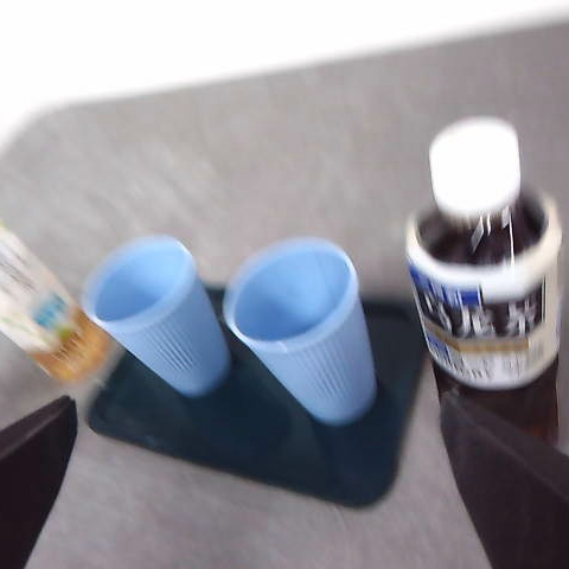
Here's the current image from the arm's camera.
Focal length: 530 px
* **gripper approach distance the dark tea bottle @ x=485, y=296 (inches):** 3.4
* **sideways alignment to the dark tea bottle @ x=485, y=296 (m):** right by 0.087
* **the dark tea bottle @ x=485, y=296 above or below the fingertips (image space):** above
